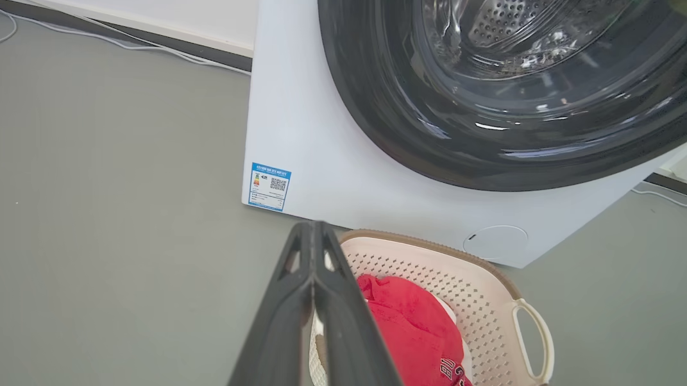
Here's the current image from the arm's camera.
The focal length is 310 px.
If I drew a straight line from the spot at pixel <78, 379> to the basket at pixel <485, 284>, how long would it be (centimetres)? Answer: approx 63.7 cm
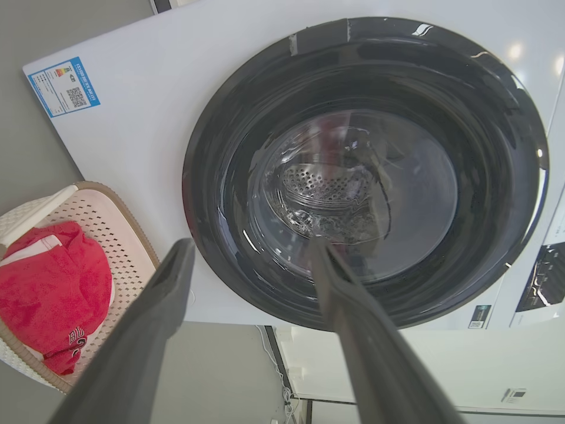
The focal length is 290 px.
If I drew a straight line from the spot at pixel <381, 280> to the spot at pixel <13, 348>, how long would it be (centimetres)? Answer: approx 55.2 cm
